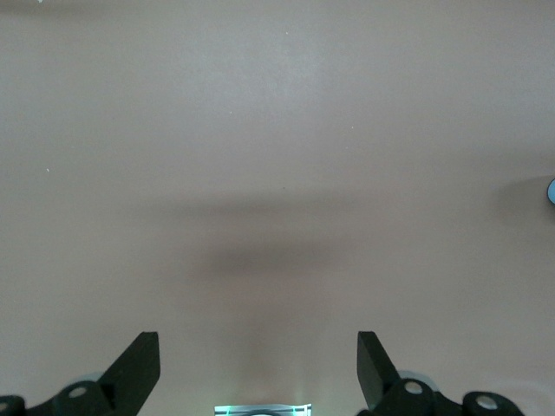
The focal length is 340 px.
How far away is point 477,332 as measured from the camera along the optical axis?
65.8 cm

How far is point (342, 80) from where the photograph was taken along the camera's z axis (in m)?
0.53

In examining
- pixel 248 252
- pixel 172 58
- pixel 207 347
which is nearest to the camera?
pixel 172 58

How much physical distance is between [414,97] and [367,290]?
0.35 m

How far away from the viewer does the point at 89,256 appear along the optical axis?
0.58m

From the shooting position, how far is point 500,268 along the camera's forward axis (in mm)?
625

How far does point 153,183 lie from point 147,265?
149mm

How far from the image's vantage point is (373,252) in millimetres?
605

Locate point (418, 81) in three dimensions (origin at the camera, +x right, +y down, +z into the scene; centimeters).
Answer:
(22.1, -20.9, 53.3)

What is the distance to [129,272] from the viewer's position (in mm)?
595

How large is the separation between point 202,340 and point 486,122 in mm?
633

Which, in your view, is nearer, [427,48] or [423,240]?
[427,48]

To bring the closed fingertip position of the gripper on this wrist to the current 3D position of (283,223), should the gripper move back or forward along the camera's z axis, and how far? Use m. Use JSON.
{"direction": "forward", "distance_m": 0.420}

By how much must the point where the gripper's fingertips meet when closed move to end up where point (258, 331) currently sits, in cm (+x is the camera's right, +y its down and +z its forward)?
(-3.0, 16.5, 47.2)

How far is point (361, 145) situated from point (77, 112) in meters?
0.46

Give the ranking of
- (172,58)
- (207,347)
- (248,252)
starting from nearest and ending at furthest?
(172,58) < (248,252) < (207,347)

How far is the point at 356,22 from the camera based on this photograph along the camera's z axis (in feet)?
1.66

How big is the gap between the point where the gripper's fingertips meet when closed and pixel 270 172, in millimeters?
417

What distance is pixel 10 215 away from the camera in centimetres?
55.9

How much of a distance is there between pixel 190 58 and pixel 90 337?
0.53 m

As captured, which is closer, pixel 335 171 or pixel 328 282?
pixel 335 171

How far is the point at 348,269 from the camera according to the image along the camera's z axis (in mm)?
612

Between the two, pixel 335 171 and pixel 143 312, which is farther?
pixel 143 312

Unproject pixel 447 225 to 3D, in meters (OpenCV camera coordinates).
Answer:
(0.300, 0.025, 0.599)

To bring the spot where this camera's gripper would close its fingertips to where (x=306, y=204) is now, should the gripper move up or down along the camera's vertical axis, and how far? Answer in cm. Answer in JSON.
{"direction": "up", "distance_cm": 7.4}

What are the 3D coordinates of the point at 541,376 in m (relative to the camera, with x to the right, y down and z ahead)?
(0.541, 0.342, 0.692)

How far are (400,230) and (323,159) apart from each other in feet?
0.62
